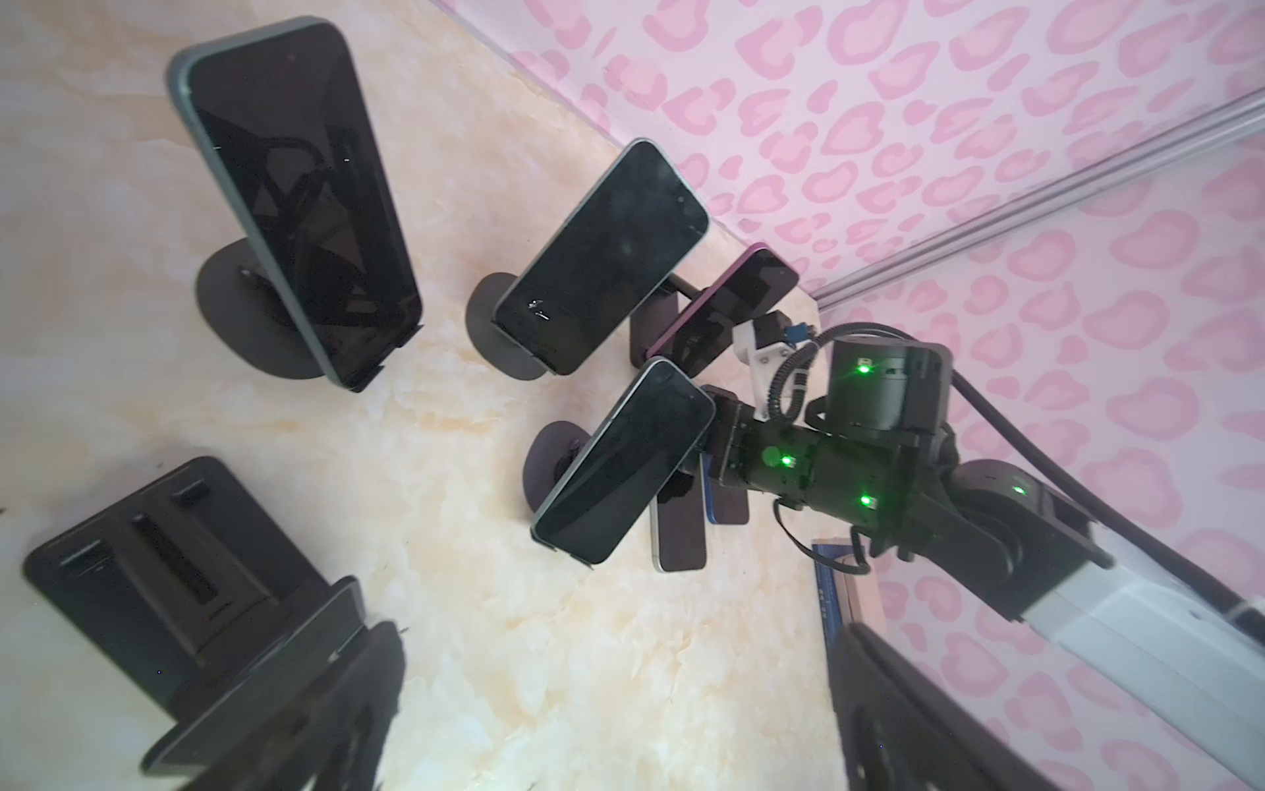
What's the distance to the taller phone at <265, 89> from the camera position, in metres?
Maybe 0.158 m.
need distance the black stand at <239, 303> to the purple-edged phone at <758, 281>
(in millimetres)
I get 364 mm.
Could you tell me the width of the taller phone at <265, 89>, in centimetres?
I'd put it at 6.9 cm.
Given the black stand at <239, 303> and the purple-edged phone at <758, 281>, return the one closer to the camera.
Closer: the black stand
